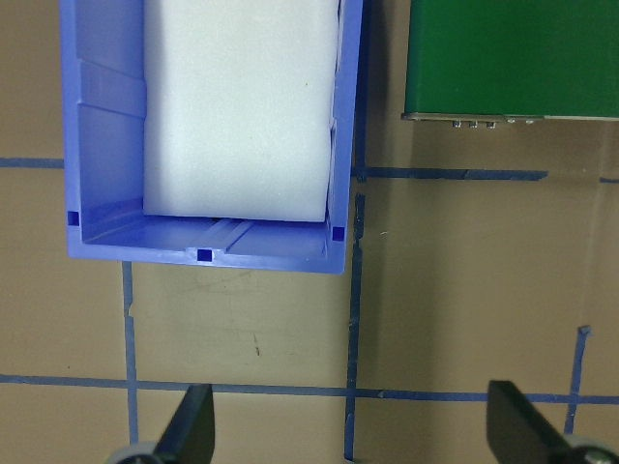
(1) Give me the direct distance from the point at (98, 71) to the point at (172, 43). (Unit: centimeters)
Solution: It comes to 9.3 cm.
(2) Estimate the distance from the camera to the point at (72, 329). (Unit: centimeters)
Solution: 49.0 cm or so.
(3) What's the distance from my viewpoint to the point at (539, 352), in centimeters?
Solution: The depth is 47.3 cm.
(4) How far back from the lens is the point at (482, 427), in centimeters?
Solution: Estimated at 49.0 cm.
